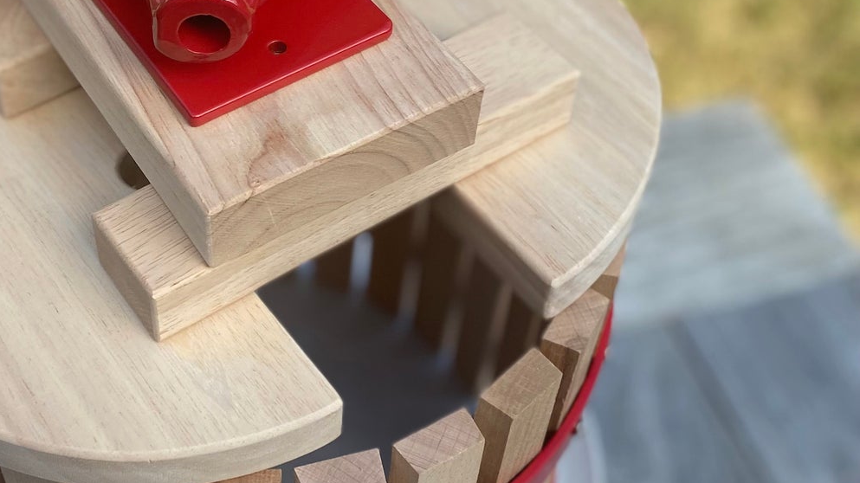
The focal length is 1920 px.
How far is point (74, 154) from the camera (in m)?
0.51
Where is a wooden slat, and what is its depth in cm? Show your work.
Position in the image: (212, 286)
Edges: (122, 294), (576, 73)
Span in the image = √((576 − 122)² + (294 − 73)²) = 505 px
Physical span ≈ 12.5 cm
Depth = focal length × physical span ÷ span in the image = 1920 × 12.5 ÷ 505 = 47.5 cm
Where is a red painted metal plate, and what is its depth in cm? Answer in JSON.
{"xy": [272, 43], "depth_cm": 47.3}
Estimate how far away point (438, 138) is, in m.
0.47
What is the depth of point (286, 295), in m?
0.66
